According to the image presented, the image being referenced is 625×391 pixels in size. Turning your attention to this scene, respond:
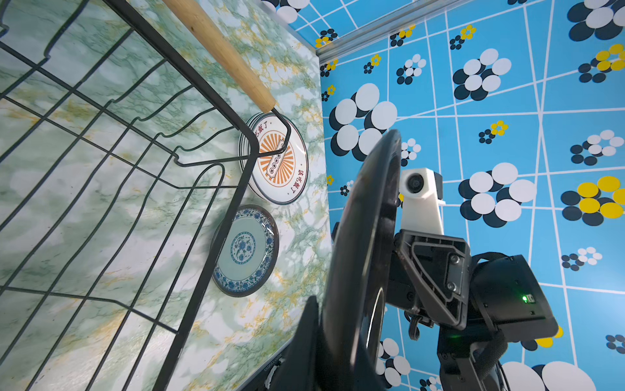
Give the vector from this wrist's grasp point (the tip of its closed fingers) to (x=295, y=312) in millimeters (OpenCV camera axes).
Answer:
(-73, 239, 422)

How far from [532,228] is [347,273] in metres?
0.611

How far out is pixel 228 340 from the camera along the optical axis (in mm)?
372

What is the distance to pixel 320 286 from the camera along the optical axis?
2.001 feet

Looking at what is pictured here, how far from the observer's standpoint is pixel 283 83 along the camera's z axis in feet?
1.767

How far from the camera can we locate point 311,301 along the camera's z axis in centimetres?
9.3

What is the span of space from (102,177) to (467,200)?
676mm

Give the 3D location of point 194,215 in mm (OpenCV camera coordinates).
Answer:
(-206, 49, 340)

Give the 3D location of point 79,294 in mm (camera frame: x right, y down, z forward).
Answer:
(-264, 113, 234)

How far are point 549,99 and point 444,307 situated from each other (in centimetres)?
53.5

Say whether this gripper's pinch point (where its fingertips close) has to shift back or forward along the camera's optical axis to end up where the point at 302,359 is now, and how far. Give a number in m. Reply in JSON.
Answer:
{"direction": "back", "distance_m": 0.032}

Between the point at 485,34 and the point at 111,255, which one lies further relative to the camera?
the point at 485,34

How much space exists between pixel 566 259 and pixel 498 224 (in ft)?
0.415

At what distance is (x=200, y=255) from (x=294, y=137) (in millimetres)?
290

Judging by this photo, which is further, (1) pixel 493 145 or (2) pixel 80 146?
(1) pixel 493 145

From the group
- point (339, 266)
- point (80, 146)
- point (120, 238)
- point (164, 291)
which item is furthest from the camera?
point (164, 291)

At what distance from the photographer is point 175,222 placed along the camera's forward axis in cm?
31.4

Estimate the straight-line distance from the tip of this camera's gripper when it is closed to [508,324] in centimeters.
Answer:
23.7

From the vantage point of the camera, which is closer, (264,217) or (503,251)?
(264,217)

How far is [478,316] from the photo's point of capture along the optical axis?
234 mm

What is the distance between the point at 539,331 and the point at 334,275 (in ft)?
0.895

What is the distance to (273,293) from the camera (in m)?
0.466

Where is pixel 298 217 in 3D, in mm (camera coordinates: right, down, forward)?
(-70, 84, 551)

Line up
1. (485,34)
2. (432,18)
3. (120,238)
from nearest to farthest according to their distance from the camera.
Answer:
(120,238) → (485,34) → (432,18)

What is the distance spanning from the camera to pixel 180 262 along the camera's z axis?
319 millimetres

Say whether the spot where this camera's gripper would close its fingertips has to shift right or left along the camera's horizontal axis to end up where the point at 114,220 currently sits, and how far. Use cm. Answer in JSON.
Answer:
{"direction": "left", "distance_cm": 25.3}

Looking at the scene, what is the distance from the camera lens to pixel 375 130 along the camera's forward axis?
0.662 metres
